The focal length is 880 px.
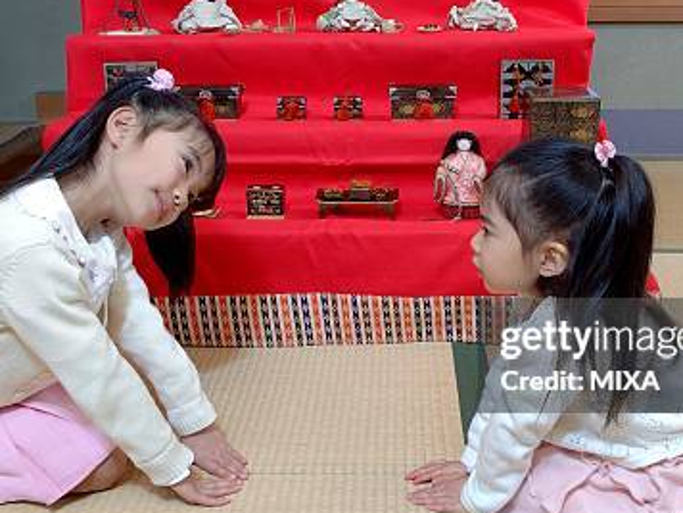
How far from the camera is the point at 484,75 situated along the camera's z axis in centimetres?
263

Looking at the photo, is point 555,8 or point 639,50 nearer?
point 555,8

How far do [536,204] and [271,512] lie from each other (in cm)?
79

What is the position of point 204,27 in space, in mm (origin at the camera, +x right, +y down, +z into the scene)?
(-416, -693, 2671)

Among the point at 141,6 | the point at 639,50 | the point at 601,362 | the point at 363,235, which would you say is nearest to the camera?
the point at 601,362

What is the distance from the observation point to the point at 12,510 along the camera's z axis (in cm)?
176

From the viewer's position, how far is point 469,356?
231 cm

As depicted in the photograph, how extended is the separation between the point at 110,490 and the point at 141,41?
54.4 inches

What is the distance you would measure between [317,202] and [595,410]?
1.15 m

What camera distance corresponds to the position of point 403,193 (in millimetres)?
2574

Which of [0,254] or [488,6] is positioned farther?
[488,6]

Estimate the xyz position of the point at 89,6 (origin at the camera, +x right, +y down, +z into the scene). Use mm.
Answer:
(-793, -785, 2779)

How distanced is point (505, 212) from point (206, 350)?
1.15 m

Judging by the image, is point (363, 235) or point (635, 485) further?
point (363, 235)

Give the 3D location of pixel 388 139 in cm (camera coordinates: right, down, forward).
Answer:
(14, -34, 252)

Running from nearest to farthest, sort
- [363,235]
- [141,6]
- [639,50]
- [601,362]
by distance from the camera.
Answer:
[601,362], [363,235], [141,6], [639,50]

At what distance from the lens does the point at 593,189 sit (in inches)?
56.7

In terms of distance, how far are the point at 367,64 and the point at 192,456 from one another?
134 cm

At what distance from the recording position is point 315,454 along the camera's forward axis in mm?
1914

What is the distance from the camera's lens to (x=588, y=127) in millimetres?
2364

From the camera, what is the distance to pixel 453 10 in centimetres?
267

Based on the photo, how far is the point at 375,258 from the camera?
2.35 metres

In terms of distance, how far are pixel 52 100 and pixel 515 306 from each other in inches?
115
